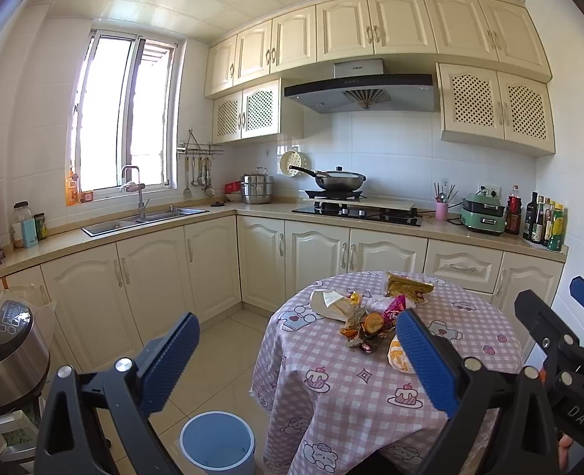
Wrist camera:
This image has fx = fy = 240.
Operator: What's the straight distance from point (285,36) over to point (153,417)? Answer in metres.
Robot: 2.427 m.
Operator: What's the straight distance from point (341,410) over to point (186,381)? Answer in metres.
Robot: 1.136 m.
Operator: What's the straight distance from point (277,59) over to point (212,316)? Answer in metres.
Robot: 1.876 m.
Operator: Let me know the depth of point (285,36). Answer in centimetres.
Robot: 131.4 cm.
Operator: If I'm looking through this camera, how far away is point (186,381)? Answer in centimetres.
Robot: 106.1 cm.
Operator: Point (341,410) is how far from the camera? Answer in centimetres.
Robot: 28.4 cm.
